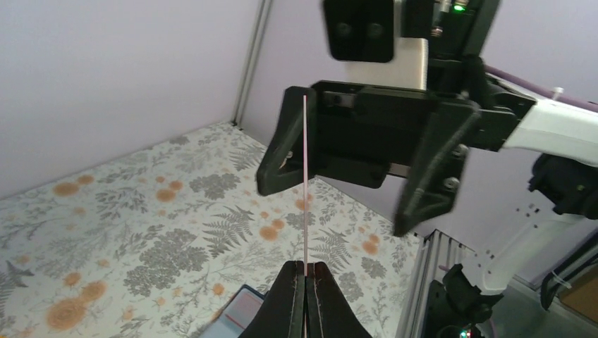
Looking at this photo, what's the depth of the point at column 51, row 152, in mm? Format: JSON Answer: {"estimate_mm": 567}
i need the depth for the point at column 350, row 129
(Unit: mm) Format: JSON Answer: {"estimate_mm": 209}
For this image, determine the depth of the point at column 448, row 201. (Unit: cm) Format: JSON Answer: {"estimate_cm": 17.5}
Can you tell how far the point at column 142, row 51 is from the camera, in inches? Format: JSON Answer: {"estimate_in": 24.5}
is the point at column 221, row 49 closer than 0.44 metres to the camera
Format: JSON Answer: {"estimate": false}
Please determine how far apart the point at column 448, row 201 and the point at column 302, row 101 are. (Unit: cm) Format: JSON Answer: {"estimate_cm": 10.4}
